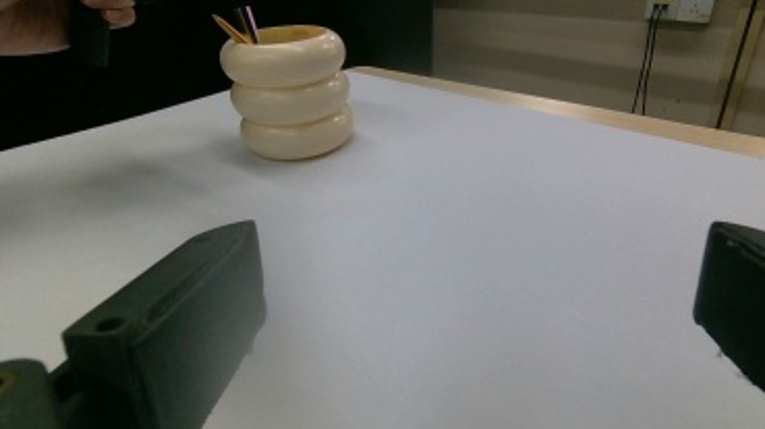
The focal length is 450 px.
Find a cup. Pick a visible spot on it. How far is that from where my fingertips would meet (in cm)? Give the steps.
Where the fingertips would meet: pixel (474, 232), depth ≈ 11.2 cm
Cup: pixel (289, 77), depth ≈ 35.5 cm
Ahead = object depth − fingertip depth = 35.5 − 11.2 = 24.3 cm
Right of the fingertips ≈ -12.7 cm
Down from the fingertips ≈ -10.8 cm
Straight-line distance = √(ahead² + right² + down²) = √(24.3² + (-12.7)² + (-10.8)²) = 29.5 cm
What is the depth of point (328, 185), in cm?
35.7
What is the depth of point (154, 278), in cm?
6.6
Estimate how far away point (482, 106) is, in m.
0.497
